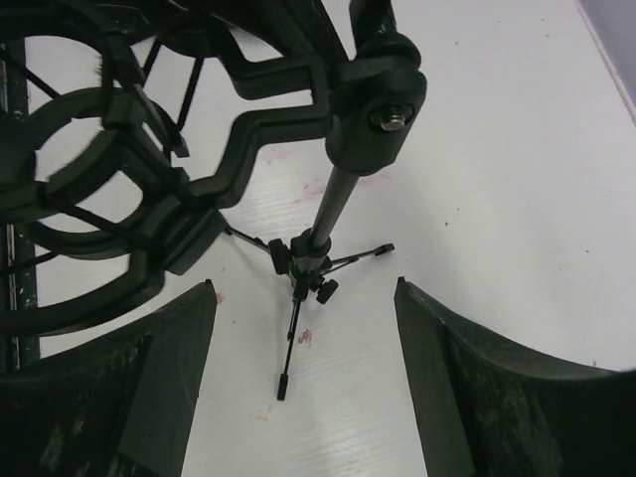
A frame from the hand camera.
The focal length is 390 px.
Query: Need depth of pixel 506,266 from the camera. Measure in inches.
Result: 16.5 in
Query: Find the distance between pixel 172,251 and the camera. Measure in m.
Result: 0.087 m
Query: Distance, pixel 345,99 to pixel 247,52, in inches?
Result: 16.3 in
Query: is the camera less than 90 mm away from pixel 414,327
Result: no
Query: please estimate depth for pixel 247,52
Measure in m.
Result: 0.452 m
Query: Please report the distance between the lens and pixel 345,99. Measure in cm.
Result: 9.4 cm
